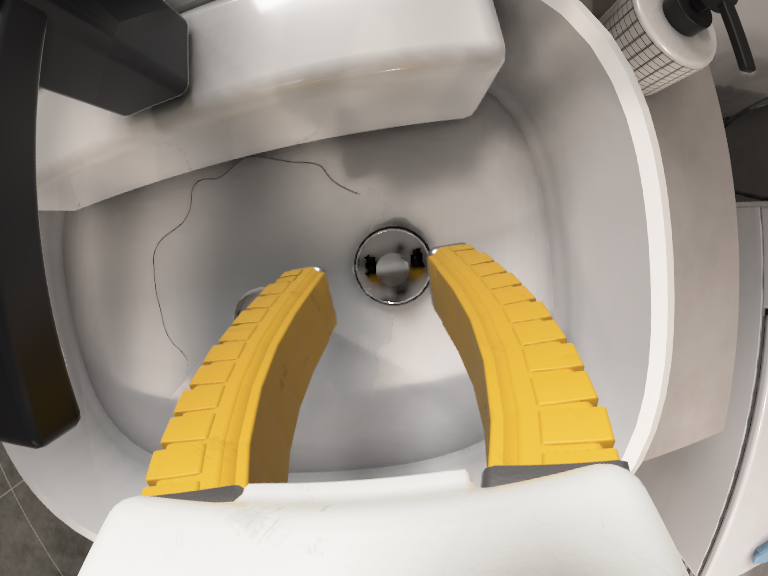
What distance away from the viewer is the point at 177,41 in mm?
133

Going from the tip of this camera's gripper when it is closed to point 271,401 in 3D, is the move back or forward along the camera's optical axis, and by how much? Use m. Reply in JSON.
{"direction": "back", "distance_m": 0.069}

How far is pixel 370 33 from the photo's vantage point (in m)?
0.14

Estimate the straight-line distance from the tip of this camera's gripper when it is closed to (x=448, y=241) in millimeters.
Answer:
110

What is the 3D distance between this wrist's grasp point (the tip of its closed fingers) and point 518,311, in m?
0.08

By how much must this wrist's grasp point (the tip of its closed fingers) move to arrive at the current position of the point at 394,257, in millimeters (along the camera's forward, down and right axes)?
(69, -19, 8)

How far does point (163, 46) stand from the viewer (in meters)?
0.12

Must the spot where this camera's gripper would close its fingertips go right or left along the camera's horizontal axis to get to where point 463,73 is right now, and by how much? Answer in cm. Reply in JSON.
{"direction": "right", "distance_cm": 3.7}

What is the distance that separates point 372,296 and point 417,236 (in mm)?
50

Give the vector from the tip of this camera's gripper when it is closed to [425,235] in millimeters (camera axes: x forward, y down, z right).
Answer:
(96, -36, 30)

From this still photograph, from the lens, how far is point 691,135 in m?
0.26

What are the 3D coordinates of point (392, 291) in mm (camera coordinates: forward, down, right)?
(262, 2, 6)

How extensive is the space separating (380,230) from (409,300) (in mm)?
51

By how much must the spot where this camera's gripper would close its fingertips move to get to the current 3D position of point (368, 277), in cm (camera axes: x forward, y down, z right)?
(9.3, -0.7, -0.9)

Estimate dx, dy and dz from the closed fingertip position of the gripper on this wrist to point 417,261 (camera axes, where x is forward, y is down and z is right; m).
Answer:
(0.090, -0.018, 0.023)

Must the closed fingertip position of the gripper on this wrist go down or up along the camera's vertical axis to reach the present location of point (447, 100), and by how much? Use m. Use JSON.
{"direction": "up", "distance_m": 0.100}

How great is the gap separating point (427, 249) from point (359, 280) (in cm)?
5.0

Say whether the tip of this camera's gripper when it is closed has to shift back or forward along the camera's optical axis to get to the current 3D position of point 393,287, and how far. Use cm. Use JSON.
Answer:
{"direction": "forward", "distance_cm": 9.3}

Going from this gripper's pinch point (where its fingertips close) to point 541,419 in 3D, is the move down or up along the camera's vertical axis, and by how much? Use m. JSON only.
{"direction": "down", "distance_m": 0.024}

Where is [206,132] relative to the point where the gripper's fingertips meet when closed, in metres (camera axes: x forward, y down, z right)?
(0.006, -0.079, -0.089)
